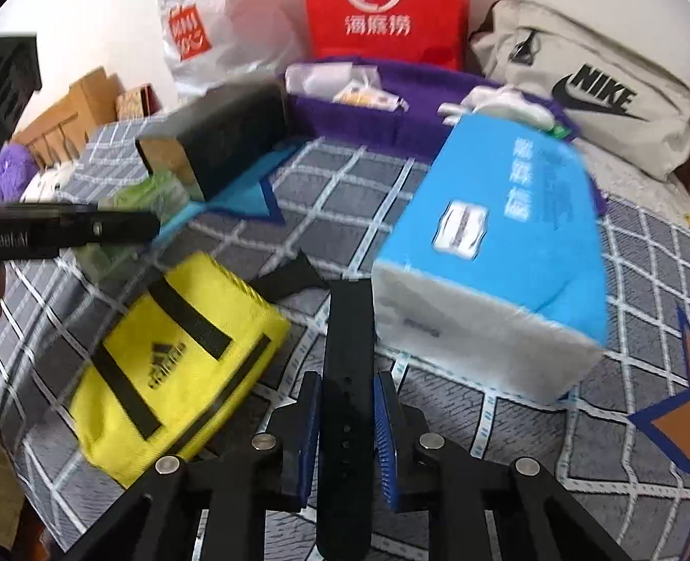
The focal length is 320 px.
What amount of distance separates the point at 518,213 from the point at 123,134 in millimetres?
518

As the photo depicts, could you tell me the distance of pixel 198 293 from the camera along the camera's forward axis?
5.20 inches

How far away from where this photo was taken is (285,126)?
267 millimetres

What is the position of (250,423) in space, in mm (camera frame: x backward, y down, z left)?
(-121, 61, 41)

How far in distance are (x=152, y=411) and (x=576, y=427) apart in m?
0.179

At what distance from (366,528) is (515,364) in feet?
0.265

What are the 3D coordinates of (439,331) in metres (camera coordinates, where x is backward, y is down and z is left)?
(-0.111, 0.018, -0.034)

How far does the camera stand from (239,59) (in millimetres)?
382

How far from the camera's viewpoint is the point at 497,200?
112 mm

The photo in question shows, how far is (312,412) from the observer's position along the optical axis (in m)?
0.092

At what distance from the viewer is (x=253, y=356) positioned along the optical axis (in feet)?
0.391

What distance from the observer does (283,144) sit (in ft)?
0.886

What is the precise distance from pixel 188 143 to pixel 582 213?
23.6cm

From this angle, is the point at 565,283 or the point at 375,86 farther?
the point at 375,86

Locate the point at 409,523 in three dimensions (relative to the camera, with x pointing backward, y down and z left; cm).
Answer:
(-9.2, 9.1, -2.4)

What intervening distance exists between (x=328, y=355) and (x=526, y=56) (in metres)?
0.423

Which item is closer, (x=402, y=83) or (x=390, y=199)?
(x=390, y=199)

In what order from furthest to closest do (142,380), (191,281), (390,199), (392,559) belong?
(390,199) → (191,281) → (142,380) → (392,559)

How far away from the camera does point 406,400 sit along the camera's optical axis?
0.399 feet

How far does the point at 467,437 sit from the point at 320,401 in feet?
0.200

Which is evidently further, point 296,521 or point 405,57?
point 405,57

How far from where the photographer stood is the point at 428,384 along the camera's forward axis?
126mm

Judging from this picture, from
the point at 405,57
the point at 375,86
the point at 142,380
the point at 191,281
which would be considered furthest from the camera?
the point at 405,57
